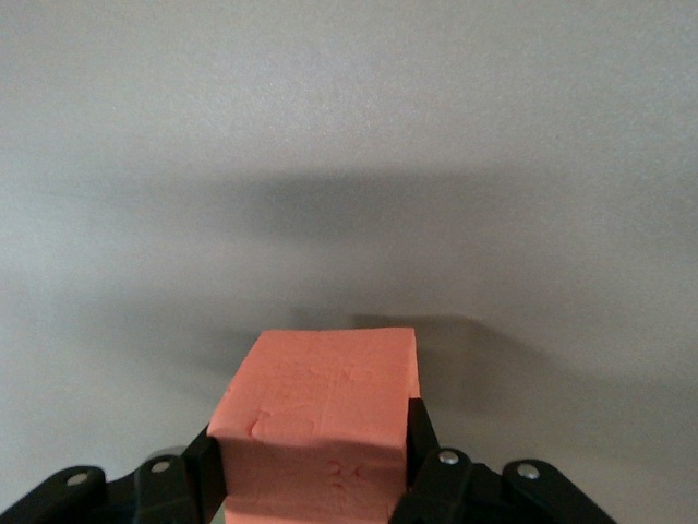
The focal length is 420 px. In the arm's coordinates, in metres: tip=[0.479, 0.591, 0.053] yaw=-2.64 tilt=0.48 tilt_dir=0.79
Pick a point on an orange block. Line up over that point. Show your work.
Orange block: pixel (322, 419)
Where the gripper would land: (323, 417)
Error right in the picture ~ 0.014 m
Error up in the picture ~ 0.020 m
Picture right, in the arm's axes = (cos(yaw), sin(yaw)) = (cos(-2.64), sin(-2.64)) = (-0.877, -0.481)
Picture up, in the arm's axes = (-sin(yaw), cos(yaw)) = (0.481, -0.877)
Move = error right * picture right + error up * picture up = 0.014 * (-0.877, -0.481) + 0.020 * (0.481, -0.877) = (-0.003, -0.024) m
Target = tip + move = (0.479, 0.591) + (-0.003, -0.024) = (0.476, 0.567) m
Distance to move = sqrt((-0.003)**2 + (-0.024)**2) = 0.024 m
Lined up before moving (within 0.02 m)? 0.024 >= 0.02, so no
